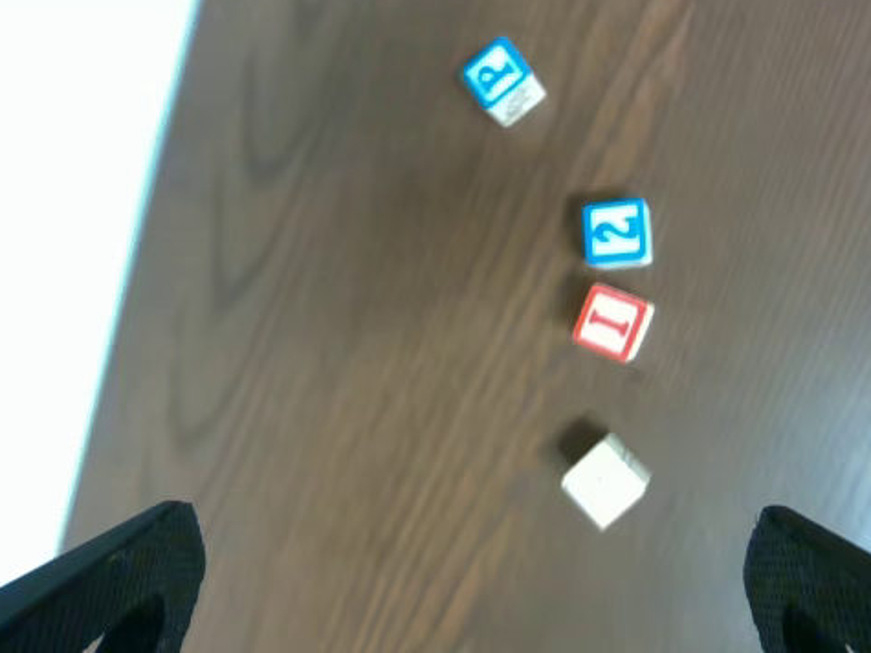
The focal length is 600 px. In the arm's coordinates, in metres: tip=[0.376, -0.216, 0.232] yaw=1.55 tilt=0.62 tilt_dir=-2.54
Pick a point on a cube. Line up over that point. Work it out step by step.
Cube: pixel (604, 481)
Where the gripper would land: (637, 403)
Offset right in the picture ≈ -0.012 m
Offset up in the picture ≈ -0.036 m
Picture right, in the arm's axes = (cos(yaw), sin(yaw)) = (cos(1.55), sin(1.55)) = (0.021, 1.000)
Picture up, in the arm's axes = (-sin(yaw), cos(yaw)) = (-1.000, 0.021)
Move = offset right × picture right + offset up × picture up = -0.012 × (0.021, 1.000) + (-0.036) × (-1.000, 0.021) = (0.036, -0.013) m
Target = tip + move = (0.376, -0.216) + (0.036, -0.013) = (0.412, -0.229) m
Distance to move = √(0.036² + (-0.013)²) = 0.038 m
Already lined up (within 0.02 m)? 0.038 ≥ 0.02, so no
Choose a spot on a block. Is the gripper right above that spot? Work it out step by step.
Block: pixel (503, 83)
Where the gripper would land: (637, 403)
Offset right in the picture ≈ -0.065 m
Offset up in the picture ≈ 0.168 m
Picture right, in the arm's axes = (cos(yaw), sin(yaw)) = (cos(1.55), sin(1.55)) = (0.021, 1.000)
Picture up, in the arm's axes = (-sin(yaw), cos(yaw)) = (-1.000, 0.021)
Move = offset right × picture right + offset up × picture up = -0.065 × (0.021, 1.000) + 0.168 × (-1.000, 0.021) = (-0.169, -0.061) m
Target = tip + move = (0.376, -0.216) + (-0.169, -0.061) = (0.207, -0.277) m
Distance to move = √((-0.169)² + (-0.061)²) = 0.180 m
Lined up (within 0.02 m)? 0.180 ≥ 0.02, so no
